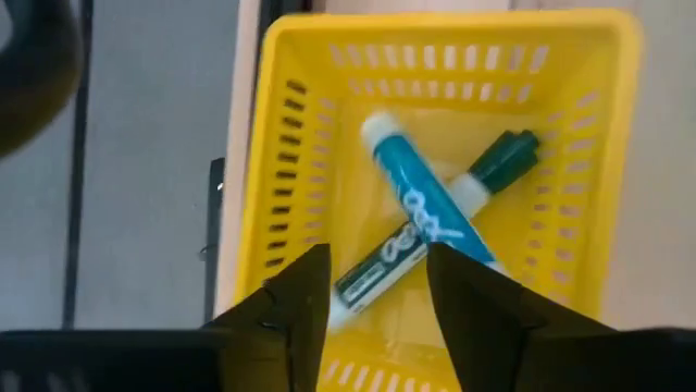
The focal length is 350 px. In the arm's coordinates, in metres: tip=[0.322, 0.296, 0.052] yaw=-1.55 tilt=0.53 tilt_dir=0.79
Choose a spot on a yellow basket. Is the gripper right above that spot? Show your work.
Yellow basket: pixel (474, 75)
Going straight down, the gripper lands at: (412, 246)
Error right in the image: about 0.026 m
Error up in the image: about 0.065 m
Image right, in the arm's axes = (cos(yaw), sin(yaw)) = (cos(-1.55), sin(-1.55)) = (0.021, -1.000)
Image up, in the arm's axes = (-sin(yaw), cos(yaw)) = (1.000, 0.021)
Move = error right * image right + error up * image up = 0.026 * (0.021, -1.000) + 0.065 * (1.000, 0.021) = (0.066, -0.025) m
Goal = tip + move = (0.322, 0.296) + (0.066, -0.025) = (0.388, 0.271) m
Length of the move = sqrt(0.066^2 + (-0.025)^2) = 0.071 m
Lined up (within 0.02 m)? 0.071 >= 0.02, so no
